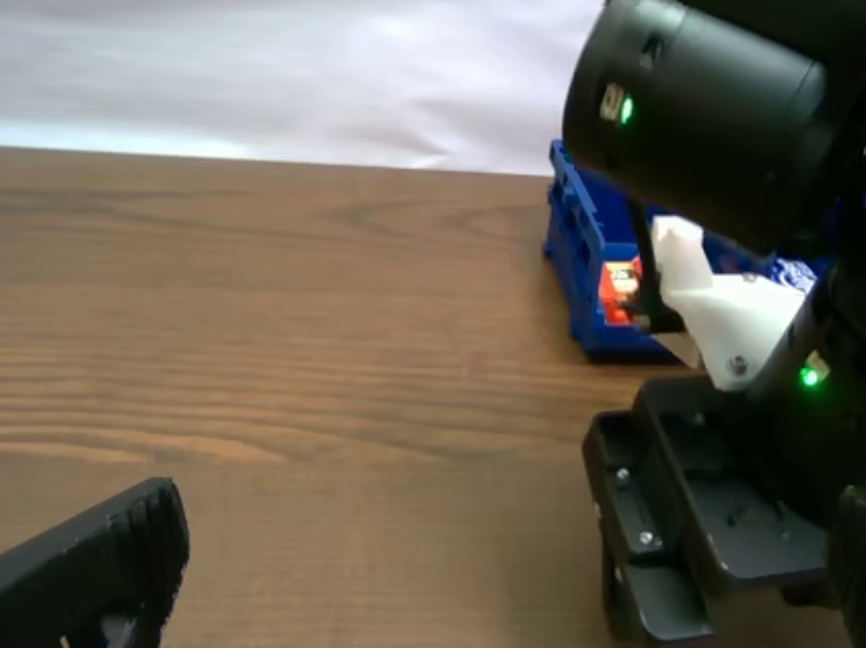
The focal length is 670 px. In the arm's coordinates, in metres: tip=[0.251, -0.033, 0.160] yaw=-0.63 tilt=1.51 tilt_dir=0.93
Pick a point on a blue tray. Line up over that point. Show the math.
Blue tray: pixel (581, 258)
Spot straight below the gripper: below the image
Error right in the image ≈ 0.046 m
Error up in the image ≈ 0.288 m
Image right, in the arm's axes = (cos(yaw), sin(yaw)) = (cos(-0.63), sin(-0.63)) = (0.808, -0.589)
Image up, in the arm's axes = (-sin(yaw), cos(yaw)) = (0.589, 0.808)
Move = error right × image right + error up × image up = 0.046 × (0.808, -0.589) + 0.288 × (0.589, 0.808) = (0.207, 0.206) m
New position = tip + move = (0.251, -0.033) + (0.207, 0.206) = (0.458, 0.173) m
Length of the move = √(0.207² + 0.206²) = 0.292 m
Lined up before moving (within 0.02 m)? 0.292 ≥ 0.02, so no
